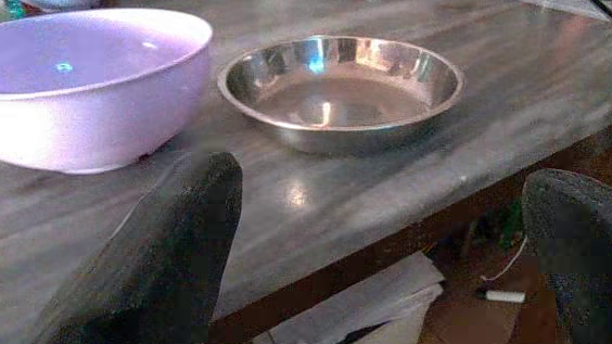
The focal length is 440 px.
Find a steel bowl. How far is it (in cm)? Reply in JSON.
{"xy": [331, 89], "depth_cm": 32.6}
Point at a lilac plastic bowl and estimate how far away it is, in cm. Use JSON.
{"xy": [71, 91], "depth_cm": 18.4}
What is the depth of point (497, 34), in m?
0.479
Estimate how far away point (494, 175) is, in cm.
26.5
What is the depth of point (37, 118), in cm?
19.1
